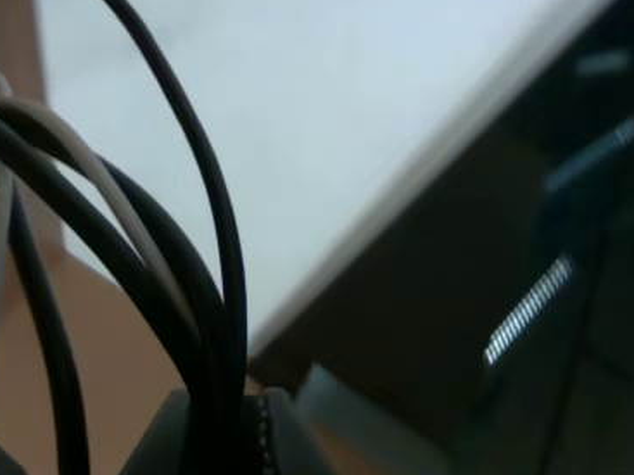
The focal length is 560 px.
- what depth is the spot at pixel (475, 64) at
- 34.8cm
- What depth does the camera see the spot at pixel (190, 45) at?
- 43.4cm
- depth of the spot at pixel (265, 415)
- 8.3cm
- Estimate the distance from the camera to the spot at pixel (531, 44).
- 32.5cm
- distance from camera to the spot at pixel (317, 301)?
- 79.4cm
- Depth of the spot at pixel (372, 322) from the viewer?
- 80.9cm
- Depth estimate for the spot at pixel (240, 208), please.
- 58.7cm
